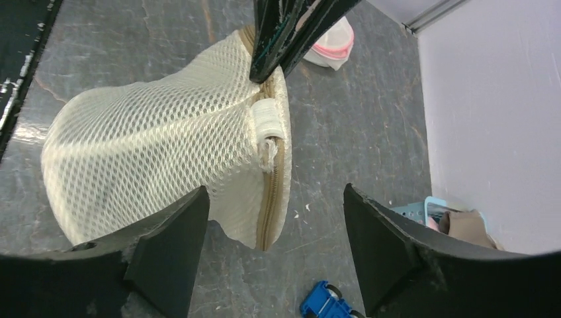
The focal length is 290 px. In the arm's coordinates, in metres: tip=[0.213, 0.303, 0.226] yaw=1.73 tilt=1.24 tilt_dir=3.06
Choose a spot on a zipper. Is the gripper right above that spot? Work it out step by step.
Zipper: at (273, 178)
Spot straight below the gripper: (262, 195)
Offset right in the image ≈ 0.000 m
Offset up in the image ≈ 0.007 m
Image right, in the arm's axes = (cos(yaw), sin(yaw)) = (cos(1.73), sin(1.73)) = (-0.159, 0.987)
Image up, in the arm's axes = (-sin(yaw), cos(yaw)) = (-0.987, -0.159)
Move = offset right × image right + offset up × image up = 0.000 × (-0.159, 0.987) + 0.007 × (-0.987, -0.159) = (-0.007, -0.001) m
Goal = tip + move = (0.213, 0.303) + (-0.007, -0.001) = (0.206, 0.302) m
Distance to move = √((-0.007)² + (-0.001)²) = 0.007 m
Lined up (within 0.02 m)? 0.007 < 0.02, so yes
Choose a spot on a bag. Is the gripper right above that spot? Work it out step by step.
Bag: at (153, 139)
Spot straight below the gripper: (262, 195)
Offset right in the image ≈ -0.053 m
Offset up in the image ≈ 0.035 m
Image right, in the arm's axes = (cos(yaw), sin(yaw)) = (cos(1.73), sin(1.73)) = (-0.159, 0.987)
Image up, in the arm's axes = (-sin(yaw), cos(yaw)) = (-0.987, -0.159)
Move = offset right × image right + offset up × image up = -0.053 × (-0.159, 0.987) + 0.035 × (-0.987, -0.159) = (-0.026, -0.058) m
Goal = tip + move = (0.213, 0.303) + (-0.026, -0.058) = (0.187, 0.245) m
Distance to move = √((-0.026)² + (-0.058)²) = 0.064 m
Lined up (within 0.02 m)? 0.064 ≥ 0.02, so no
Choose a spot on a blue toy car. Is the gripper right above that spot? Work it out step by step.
Blue toy car: at (324, 305)
Spot straight below the gripper: (262, 195)
Offset right in the image ≈ 0.211 m
Offset up in the image ≈ -0.108 m
Image right, in the arm's axes = (cos(yaw), sin(yaw)) = (cos(1.73), sin(1.73)) = (-0.159, 0.987)
Image up, in the arm's axes = (-sin(yaw), cos(yaw)) = (-0.987, -0.159)
Move = offset right × image right + offset up × image up = 0.211 × (-0.159, 0.987) + (-0.108) × (-0.987, -0.159) = (0.073, 0.225) m
Goal = tip + move = (0.213, 0.303) + (0.073, 0.225) = (0.286, 0.528) m
Distance to move = √(0.073² + 0.225²) = 0.237 m
Lined up (within 0.02 m)? 0.237 ≥ 0.02, so no
